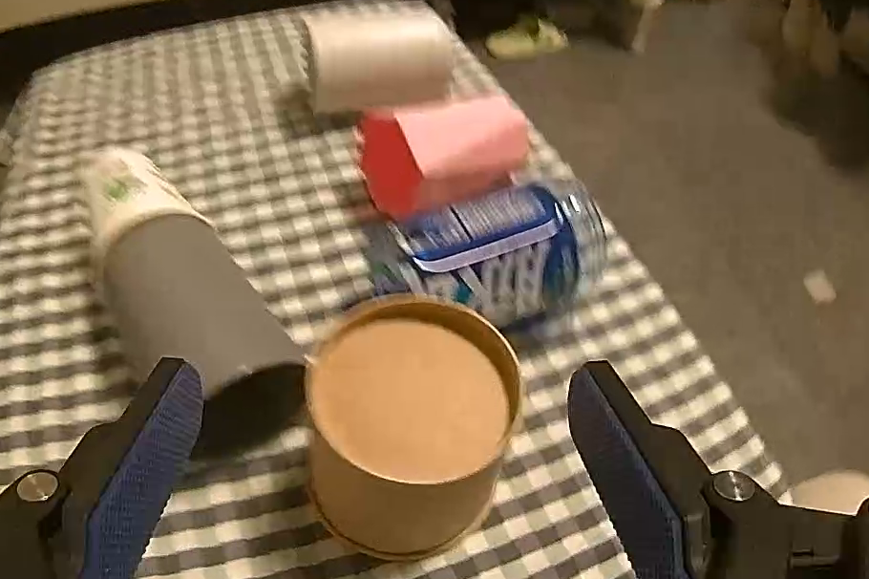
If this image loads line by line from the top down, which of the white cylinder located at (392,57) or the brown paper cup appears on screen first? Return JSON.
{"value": "the white cylinder"}
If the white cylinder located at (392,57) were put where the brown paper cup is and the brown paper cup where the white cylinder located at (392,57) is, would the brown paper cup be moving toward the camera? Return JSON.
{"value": "no"}
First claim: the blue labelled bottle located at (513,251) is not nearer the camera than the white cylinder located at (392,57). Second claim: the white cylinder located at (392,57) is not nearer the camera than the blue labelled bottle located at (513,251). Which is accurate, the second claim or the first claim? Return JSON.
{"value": "the second claim"}
